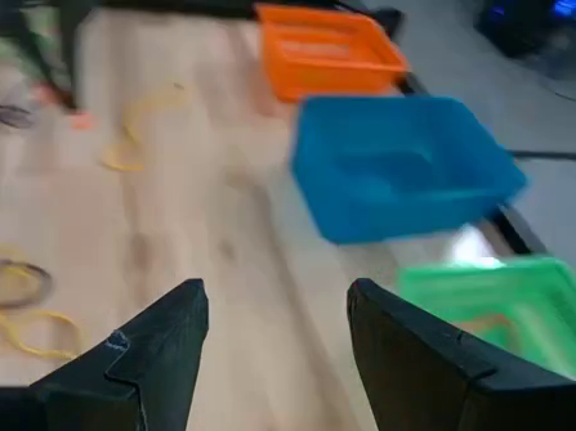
Prompt: If the hand sits mid-frame, which side of it, left or right, has less room to spare because of the blue basket located at (405, 171)?
Response: right

Prompt: Does the blue basket located at (405, 171) lie within pixel columns width / 2 to width?
Response: yes

